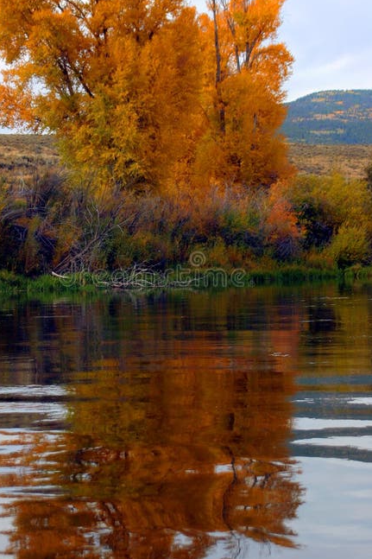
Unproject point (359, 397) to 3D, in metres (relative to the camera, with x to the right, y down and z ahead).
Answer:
(1.20, 0.82, 7.07)

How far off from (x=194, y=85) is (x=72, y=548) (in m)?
37.1

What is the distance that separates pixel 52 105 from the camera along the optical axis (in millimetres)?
38084

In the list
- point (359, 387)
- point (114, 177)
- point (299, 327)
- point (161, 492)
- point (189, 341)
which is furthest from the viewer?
point (114, 177)

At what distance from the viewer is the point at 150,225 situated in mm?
31559

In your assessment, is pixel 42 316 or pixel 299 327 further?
pixel 42 316

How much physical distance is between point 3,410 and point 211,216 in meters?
28.0

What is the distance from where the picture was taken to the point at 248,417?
6.08 meters

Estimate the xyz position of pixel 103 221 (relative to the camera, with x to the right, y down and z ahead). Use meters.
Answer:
(-2.38, -1.66, 29.04)

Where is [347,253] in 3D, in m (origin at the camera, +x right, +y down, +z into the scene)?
(6.25, -1.00, 39.41)

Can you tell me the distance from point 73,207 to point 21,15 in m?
12.5

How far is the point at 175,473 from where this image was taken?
4.57 m

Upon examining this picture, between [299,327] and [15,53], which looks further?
[15,53]

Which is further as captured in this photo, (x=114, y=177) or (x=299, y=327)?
(x=114, y=177)

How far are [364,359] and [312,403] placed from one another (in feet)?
10.0

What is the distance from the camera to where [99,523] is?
12.4 feet

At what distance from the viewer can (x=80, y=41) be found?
37.8 meters

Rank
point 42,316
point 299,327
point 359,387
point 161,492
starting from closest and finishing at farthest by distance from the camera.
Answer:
point 161,492 → point 359,387 → point 299,327 → point 42,316

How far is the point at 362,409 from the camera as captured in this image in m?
6.54

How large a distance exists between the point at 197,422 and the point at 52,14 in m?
33.0

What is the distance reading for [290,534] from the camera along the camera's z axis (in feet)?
11.7

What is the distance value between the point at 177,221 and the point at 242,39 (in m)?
16.4

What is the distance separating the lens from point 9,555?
339 centimetres
